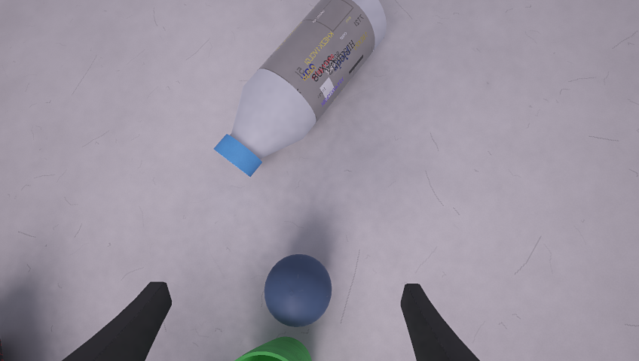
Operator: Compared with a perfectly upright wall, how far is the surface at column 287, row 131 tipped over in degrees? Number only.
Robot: 19
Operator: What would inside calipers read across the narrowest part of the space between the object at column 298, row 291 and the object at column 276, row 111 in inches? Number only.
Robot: 2.3
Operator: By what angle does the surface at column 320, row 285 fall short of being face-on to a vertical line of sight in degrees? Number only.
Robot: 50
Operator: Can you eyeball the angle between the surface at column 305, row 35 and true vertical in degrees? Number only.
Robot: 84
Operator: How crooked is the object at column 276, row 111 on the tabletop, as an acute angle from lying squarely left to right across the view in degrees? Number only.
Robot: 53
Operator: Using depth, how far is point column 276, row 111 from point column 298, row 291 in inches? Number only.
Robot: 4.1
